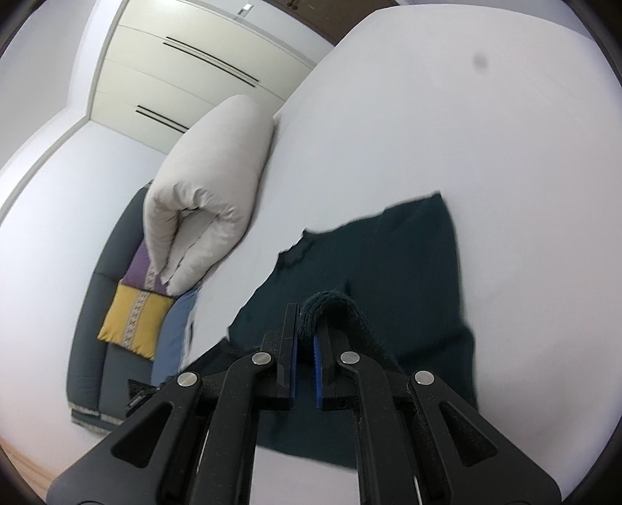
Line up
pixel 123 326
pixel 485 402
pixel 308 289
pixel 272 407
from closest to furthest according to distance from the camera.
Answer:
pixel 272 407, pixel 485 402, pixel 308 289, pixel 123 326

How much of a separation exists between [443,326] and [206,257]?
1.002 meters

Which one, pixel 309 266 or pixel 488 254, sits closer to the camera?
pixel 488 254

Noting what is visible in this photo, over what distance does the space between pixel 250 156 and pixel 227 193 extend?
247 millimetres

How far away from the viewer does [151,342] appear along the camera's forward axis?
4.289 ft

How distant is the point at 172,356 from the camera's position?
1.157 meters

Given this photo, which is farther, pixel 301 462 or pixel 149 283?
pixel 149 283

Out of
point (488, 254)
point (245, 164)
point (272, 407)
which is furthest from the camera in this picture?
point (245, 164)

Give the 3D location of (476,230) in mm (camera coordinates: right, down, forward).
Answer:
(205, -31, 243)

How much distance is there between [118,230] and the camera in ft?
5.578

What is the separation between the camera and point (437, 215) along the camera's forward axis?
280 mm

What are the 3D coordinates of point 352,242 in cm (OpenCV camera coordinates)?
(7.1, -2.2, 39.9)

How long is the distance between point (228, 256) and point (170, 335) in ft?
2.436

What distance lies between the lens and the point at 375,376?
7.4 cm

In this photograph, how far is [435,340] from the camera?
22.2cm

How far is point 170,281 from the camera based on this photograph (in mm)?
1286

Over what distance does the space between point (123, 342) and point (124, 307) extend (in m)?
0.273

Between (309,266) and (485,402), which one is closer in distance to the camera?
(485,402)

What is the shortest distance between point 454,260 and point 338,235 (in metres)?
0.232

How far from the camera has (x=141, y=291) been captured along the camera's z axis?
4.803 feet

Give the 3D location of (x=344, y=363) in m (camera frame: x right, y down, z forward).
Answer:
(0.013, 0.041, 0.083)

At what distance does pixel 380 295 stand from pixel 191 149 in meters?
0.946

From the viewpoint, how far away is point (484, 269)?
0.220 meters
